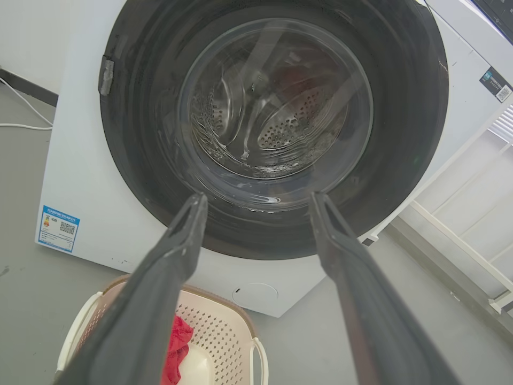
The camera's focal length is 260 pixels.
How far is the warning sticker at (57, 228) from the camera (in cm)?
49.8
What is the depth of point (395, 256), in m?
1.443
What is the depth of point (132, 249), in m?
0.553
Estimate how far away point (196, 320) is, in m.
0.542
